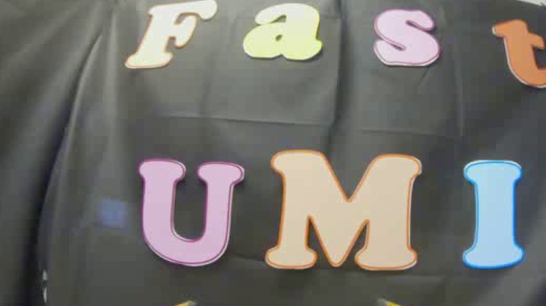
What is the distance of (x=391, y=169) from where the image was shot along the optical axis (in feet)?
2.521

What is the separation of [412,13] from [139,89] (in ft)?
2.913

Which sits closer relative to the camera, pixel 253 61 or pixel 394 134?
pixel 394 134

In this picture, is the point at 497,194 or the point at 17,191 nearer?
the point at 497,194

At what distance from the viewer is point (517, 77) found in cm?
81.8

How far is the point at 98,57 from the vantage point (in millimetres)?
1076

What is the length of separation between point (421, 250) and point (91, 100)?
1.091 metres

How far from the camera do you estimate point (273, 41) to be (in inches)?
37.86

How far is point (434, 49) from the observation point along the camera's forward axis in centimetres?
88.0

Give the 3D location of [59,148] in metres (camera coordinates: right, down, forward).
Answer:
(-0.698, -0.027, 0.965)

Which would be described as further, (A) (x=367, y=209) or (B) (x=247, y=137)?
(B) (x=247, y=137)

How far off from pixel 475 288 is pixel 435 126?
0.477 m

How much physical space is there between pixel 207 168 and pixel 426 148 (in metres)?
0.546

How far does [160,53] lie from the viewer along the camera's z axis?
102.7 centimetres

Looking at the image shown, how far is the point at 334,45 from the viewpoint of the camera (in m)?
0.917

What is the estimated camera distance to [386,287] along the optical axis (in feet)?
2.265

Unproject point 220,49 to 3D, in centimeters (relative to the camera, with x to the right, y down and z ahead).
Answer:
(-16.1, -35.7, 98.1)

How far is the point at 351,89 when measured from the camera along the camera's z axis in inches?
34.11

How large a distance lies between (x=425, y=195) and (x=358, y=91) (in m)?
0.350

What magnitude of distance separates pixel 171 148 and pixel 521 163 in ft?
3.086

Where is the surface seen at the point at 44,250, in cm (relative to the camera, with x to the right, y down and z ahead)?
(-70.5, 32.2, 83.8)
